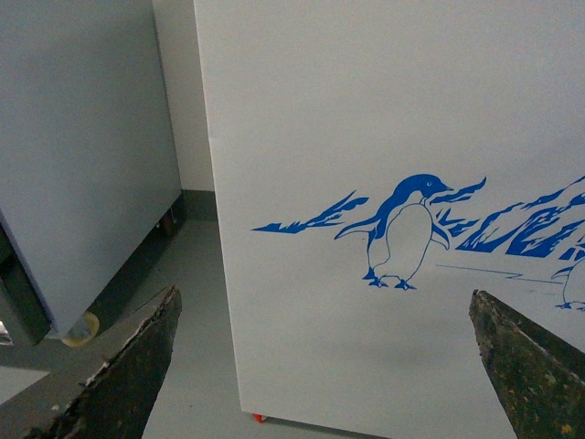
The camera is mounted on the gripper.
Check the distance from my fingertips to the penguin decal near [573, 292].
About 0.351 m.
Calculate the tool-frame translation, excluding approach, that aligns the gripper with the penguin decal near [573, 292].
0.255 m right, 0.155 m down.
